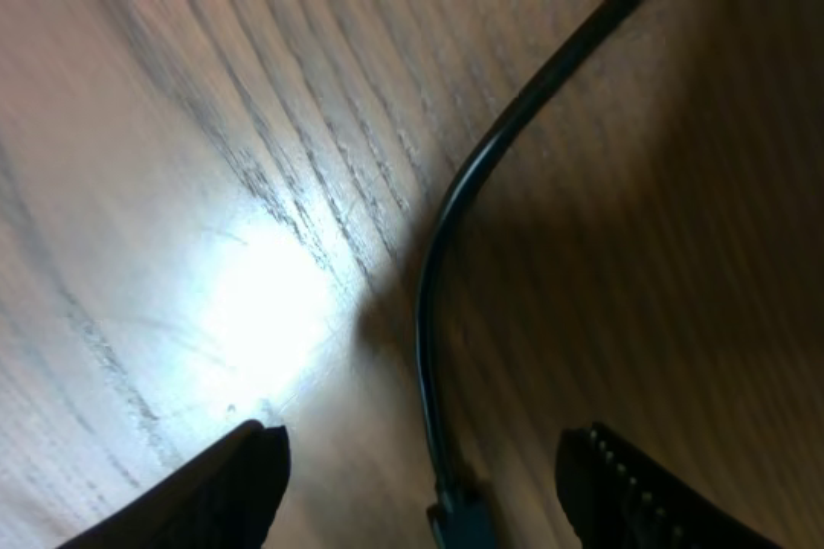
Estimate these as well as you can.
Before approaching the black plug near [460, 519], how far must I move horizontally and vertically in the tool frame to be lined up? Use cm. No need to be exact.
1 cm to the right and 4 cm down
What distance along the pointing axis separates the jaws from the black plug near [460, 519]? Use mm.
17 mm
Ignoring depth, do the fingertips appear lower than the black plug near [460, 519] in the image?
no
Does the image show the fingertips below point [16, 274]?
yes
